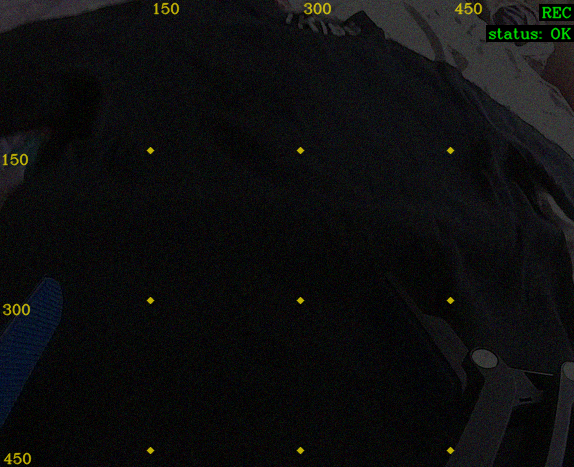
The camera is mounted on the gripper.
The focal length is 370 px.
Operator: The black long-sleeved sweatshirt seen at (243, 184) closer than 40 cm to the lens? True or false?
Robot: True
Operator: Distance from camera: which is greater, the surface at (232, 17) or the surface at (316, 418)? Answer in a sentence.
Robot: The surface at (232, 17) is the more distant one.
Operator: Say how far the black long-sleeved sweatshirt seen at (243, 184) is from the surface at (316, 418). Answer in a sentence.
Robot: It's about 13.3 cm.
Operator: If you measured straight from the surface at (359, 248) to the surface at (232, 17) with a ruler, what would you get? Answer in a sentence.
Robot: I'd say 24.4 cm.
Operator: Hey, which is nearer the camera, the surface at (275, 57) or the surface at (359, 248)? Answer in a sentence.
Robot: I'd say the surface at (359, 248).
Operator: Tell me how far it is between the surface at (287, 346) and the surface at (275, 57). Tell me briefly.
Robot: Approximately 23.1 cm.
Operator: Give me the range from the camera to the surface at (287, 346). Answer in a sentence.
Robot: It's roughly 17.0 cm from the lens.
